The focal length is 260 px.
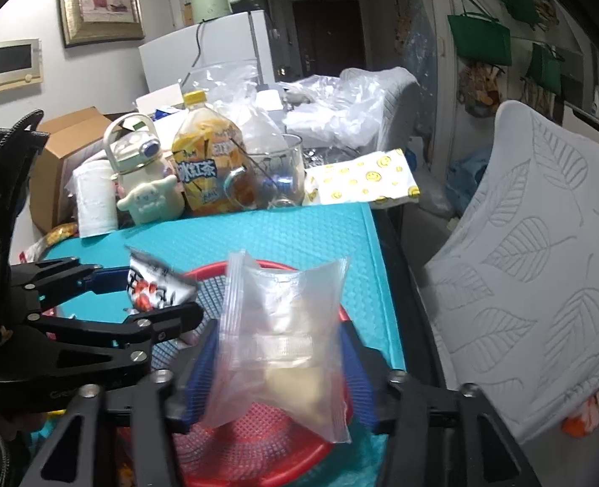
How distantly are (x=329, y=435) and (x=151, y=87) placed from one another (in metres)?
1.162

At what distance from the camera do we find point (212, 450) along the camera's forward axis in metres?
0.131

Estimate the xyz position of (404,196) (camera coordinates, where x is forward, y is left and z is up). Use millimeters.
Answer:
(335, -145, 65)

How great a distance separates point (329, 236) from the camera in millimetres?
296

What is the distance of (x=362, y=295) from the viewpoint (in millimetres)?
237

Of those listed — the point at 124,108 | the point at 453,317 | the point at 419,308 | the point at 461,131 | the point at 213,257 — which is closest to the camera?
the point at 419,308

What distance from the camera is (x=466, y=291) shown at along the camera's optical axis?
0.380m

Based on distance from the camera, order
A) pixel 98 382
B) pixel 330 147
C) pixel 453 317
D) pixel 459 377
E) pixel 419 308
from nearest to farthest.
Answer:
1. pixel 98 382
2. pixel 419 308
3. pixel 459 377
4. pixel 453 317
5. pixel 330 147

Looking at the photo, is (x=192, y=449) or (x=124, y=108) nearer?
(x=192, y=449)

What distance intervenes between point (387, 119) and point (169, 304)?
438 millimetres

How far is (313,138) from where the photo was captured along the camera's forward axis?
1.791 ft

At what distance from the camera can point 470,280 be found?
377 millimetres

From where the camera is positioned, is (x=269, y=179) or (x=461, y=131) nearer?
(x=269, y=179)

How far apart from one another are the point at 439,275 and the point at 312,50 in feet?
12.010

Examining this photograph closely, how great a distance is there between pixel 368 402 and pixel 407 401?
0.040 feet

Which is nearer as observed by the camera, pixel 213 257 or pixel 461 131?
pixel 213 257

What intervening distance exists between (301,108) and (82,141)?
54.1cm

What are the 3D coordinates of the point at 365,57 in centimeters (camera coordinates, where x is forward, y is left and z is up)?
(281.7, -95.2, 255.4)

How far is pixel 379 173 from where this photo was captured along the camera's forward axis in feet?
1.179

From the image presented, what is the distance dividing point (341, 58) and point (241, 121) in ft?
11.629

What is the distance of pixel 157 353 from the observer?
0.176 metres

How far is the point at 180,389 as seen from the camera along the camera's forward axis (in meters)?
0.064

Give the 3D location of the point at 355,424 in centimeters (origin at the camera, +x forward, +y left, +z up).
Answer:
(15.3, -4.4, -13.0)
